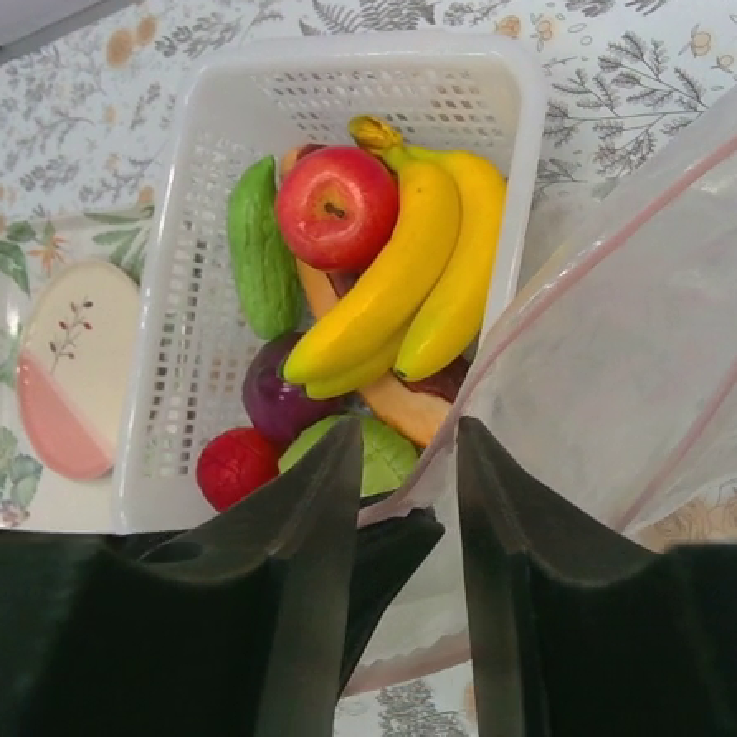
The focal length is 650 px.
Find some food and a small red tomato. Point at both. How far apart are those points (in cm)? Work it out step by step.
Food: pixel (265, 263), depth ≈ 45.3 cm
Small red tomato: pixel (238, 458), depth ≈ 45.1 cm
Offset across the image ≈ 13.7 cm
Depth offset = 45.3 - 45.1 = 0.2 cm
Straight-line distance = √(offset across the image² + depth offset²) = √(13.7² + 0.2²) = 13.7 cm
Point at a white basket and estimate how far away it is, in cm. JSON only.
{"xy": [451, 90], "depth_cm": 36.1}
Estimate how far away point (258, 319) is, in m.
0.465
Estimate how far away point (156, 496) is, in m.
0.464
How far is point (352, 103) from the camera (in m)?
0.404
